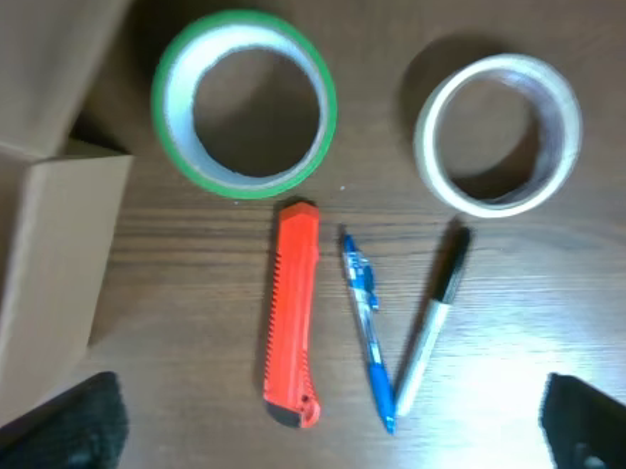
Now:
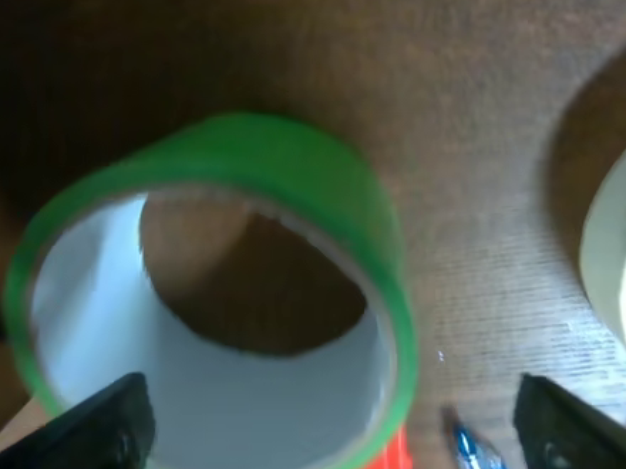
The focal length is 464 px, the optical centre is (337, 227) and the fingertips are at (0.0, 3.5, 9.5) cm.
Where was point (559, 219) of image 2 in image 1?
[405, 120]
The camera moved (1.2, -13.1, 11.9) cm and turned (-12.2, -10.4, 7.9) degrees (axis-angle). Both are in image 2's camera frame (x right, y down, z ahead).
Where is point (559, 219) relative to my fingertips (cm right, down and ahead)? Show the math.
Match in image 1: (405, 120)
Lens distortion: small
With the camera's turn undone = (405, 120) rotated by (12.2, 10.4, -7.9) degrees = (479, -15)
Shift in y = -15 - 219 = -234 px
Pixels from centre = -15 - 227 = -242 px
Depth = (focal length * move down - pixels from centre * move ahead) / shift = (464 * (-13.1) - (-242) * 11.9) / (-234) = (-6078.4 - (-2879.8)) / (-234) = -3198.6 / (-234) = 13.7 cm
Right of the camera = (x - centre x) * depth / focal length = (559 - 337) * 13.7 / 464 = 6.6 cm
Down from the camera = (y - centre y) * depth / focal length = (219 - 227) * 13.7 / 464 = -0.2 cm
From the fingertips = (right, down, depth) - fingertips = (6.6, -0.2, 13.7) - (0.0, 3.5, 9.5) = (6.6, -3.7, 4.2) cm
Is that point where the fingertips would close? no
